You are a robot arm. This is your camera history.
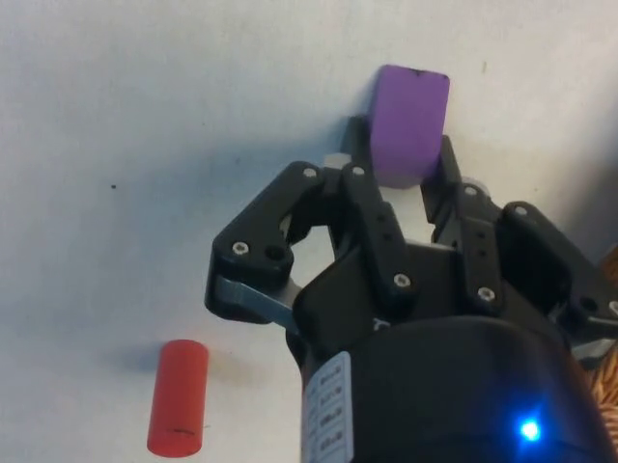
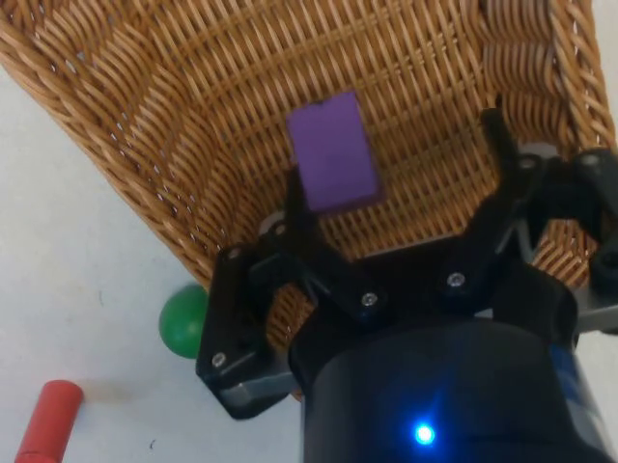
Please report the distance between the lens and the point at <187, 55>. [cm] 26.6
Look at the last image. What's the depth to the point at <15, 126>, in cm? 29.8
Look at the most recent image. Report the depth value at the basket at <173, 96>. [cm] 26.5
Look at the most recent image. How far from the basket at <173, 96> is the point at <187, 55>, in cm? 2.0
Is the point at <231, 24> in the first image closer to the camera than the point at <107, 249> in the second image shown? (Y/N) Y.
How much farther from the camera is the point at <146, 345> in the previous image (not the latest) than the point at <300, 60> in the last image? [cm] 8.6
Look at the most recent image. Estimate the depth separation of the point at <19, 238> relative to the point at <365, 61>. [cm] 7.8
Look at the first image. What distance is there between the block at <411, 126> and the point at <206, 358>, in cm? 19.5
